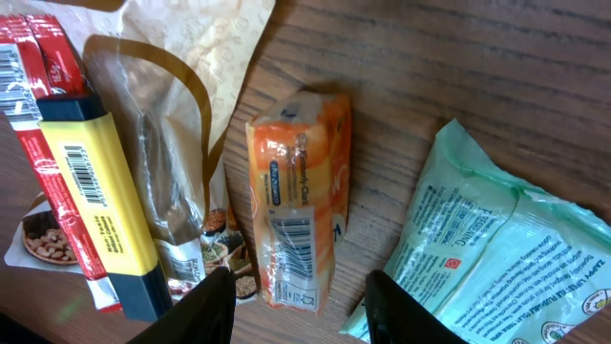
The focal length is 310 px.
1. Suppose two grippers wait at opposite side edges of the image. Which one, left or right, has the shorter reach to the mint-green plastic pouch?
right
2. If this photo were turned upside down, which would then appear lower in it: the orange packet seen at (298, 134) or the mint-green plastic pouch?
the orange packet
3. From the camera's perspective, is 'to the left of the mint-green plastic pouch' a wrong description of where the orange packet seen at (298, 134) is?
no
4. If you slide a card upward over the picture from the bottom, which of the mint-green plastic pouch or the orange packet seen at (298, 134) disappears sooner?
the mint-green plastic pouch
